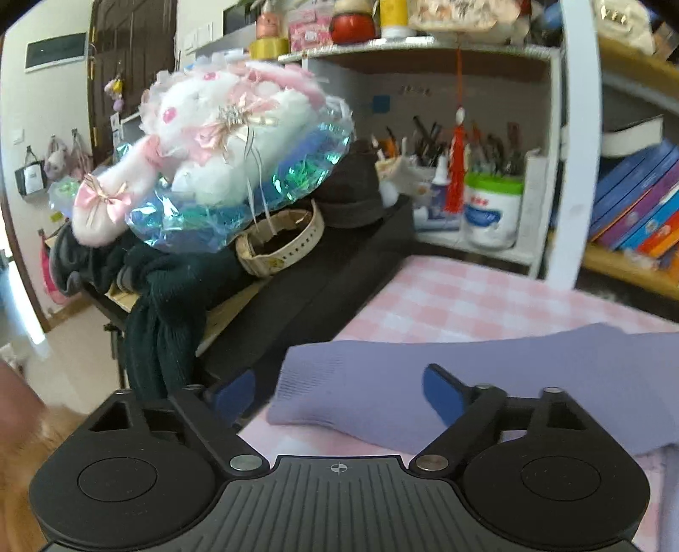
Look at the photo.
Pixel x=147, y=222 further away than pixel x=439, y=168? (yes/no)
no
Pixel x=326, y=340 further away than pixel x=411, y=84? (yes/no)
no
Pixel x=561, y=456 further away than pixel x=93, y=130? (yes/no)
no
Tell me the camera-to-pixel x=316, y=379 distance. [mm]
207 millimeters
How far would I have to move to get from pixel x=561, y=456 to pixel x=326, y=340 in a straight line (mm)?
231 millimeters
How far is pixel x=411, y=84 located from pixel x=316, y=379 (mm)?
642 millimeters
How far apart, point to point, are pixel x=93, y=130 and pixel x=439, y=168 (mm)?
2139 millimeters
